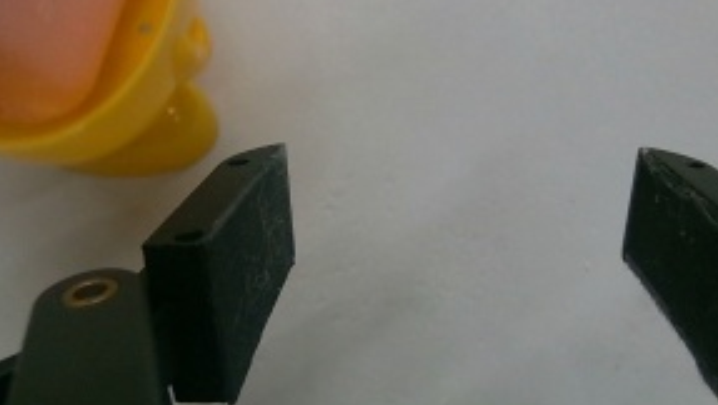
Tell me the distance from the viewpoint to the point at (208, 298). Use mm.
79 millimetres
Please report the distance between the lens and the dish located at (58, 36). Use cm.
10.8 centimetres
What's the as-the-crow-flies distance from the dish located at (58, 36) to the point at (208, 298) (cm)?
6.3 centimetres
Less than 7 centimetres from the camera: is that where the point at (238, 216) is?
no
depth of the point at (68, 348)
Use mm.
68 millimetres
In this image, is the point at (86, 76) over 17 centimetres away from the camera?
no
